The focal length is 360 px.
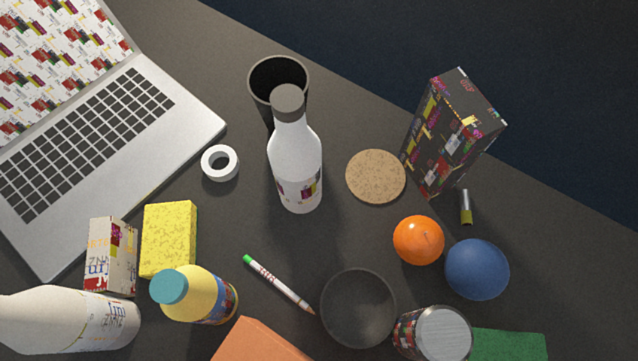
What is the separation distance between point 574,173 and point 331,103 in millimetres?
533

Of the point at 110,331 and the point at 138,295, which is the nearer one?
the point at 110,331

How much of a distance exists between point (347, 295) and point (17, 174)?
503mm

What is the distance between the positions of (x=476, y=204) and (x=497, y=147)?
0.354 m

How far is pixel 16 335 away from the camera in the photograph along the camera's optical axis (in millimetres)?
297

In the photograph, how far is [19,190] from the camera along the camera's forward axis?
1.707 feet

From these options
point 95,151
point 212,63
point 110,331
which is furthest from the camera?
point 212,63

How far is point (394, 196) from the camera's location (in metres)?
0.522

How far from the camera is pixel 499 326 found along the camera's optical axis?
45.7cm

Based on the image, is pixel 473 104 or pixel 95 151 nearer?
pixel 473 104

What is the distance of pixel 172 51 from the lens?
0.636 m

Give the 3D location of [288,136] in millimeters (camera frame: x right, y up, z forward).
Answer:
(-29, 42, 347)

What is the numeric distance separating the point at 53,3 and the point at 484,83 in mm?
713

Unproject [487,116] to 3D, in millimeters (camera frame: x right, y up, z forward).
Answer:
(170, 64, 368)

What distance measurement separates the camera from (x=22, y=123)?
1.786 feet

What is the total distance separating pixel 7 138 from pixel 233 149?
331mm

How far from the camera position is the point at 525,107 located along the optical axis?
0.682 m

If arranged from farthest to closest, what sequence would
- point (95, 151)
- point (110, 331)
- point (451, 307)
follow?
1. point (95, 151)
2. point (110, 331)
3. point (451, 307)

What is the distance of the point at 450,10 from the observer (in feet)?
2.018

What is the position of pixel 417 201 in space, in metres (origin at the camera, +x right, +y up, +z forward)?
(0.142, -0.031, 0.523)

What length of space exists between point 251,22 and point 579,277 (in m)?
0.913

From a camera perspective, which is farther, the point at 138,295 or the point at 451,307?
the point at 138,295

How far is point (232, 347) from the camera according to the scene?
14.10 inches
